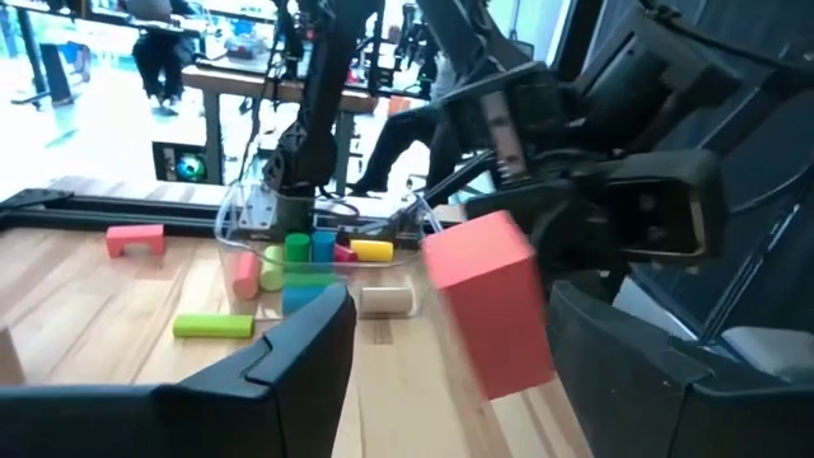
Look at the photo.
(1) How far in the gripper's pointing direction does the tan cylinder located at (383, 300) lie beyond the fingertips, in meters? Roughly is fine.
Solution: 0.34 meters
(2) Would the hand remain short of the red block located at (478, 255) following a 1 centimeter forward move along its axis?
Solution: Yes
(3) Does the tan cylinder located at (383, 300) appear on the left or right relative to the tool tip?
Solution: Left
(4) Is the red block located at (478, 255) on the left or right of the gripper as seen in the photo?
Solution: Right
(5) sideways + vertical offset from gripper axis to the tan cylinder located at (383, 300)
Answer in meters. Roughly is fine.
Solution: 0.04 meters left / 0.19 meters down
